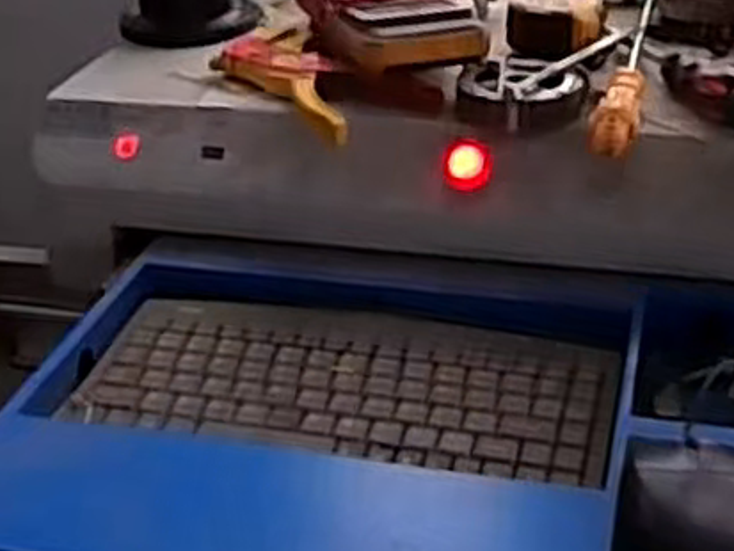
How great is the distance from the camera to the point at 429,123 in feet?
2.467

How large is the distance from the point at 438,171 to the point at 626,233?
4.71 inches

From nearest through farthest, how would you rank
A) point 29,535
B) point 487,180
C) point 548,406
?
point 29,535
point 548,406
point 487,180

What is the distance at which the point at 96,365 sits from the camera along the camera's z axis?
2.344 feet

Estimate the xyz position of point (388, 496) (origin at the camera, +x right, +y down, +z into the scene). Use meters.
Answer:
(0.011, 0.110, 0.602)

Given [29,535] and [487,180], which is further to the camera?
[487,180]

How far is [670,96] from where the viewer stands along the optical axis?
0.776 meters

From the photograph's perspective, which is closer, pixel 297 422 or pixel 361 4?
pixel 297 422

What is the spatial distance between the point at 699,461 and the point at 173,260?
0.382m

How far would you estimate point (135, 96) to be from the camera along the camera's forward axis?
2.715ft

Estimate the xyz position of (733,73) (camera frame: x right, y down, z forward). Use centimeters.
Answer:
(22.0, -12.1, 72.8)

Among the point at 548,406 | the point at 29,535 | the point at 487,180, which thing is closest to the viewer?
the point at 29,535

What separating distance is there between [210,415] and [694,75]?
1.202ft

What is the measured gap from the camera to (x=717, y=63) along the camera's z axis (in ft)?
2.449

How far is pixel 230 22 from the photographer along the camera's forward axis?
94.2 centimetres

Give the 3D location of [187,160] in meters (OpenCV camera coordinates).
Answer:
(-0.117, -0.075, 0.793)

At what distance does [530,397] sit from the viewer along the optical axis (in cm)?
66.0

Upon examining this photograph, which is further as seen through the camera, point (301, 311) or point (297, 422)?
point (301, 311)

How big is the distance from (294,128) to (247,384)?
186 millimetres

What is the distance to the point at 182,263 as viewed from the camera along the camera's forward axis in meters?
0.787

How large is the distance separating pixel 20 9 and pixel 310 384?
4.300ft

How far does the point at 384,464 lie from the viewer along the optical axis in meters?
0.624

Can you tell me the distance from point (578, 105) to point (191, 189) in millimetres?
252
